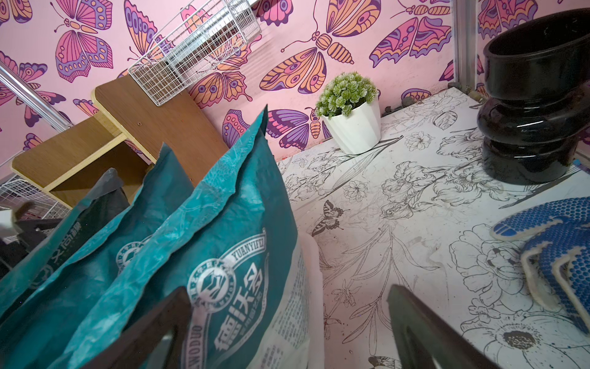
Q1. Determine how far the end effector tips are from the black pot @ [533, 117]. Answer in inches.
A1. 14.0

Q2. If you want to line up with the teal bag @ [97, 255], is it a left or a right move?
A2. left

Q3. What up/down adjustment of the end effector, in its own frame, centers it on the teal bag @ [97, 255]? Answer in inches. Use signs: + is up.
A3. -1.1

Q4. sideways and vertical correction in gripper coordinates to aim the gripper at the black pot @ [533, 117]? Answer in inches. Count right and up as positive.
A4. (11.6, 1.6)

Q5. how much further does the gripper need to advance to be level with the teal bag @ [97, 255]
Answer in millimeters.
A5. 50

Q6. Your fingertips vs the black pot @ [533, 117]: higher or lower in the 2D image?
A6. lower

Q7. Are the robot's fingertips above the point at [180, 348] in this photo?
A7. yes

